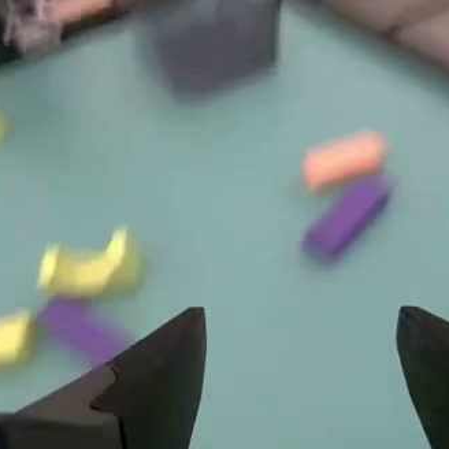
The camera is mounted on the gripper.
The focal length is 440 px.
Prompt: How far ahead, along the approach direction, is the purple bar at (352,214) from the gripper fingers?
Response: The fingertips would draw even with the purple bar at (352,214) after a forward move of 20.5cm.

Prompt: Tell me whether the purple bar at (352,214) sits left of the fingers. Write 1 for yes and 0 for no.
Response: 0

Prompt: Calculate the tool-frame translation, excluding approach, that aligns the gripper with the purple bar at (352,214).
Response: The in-plane displacement from the gripper axis to the purple bar at (352,214) amounts to 5.6cm right and 3.1cm down.

